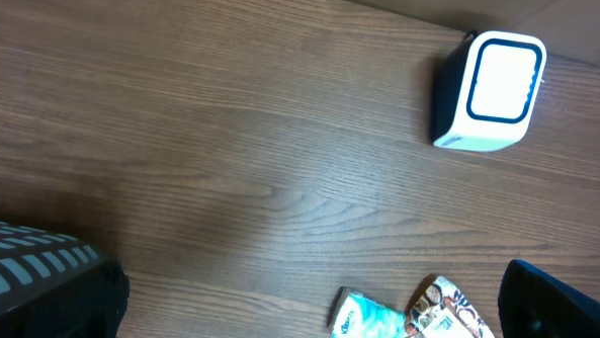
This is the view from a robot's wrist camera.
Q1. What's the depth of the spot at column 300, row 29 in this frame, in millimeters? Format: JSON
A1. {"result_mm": 410}

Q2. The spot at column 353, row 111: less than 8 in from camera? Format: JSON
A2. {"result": false}

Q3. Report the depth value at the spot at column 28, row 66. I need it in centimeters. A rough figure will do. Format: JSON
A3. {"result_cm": 37}

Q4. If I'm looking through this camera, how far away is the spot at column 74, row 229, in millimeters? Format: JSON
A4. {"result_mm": 361}

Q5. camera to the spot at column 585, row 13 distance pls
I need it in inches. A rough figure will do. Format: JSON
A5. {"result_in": 15}

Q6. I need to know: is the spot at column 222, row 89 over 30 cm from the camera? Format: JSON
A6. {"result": true}

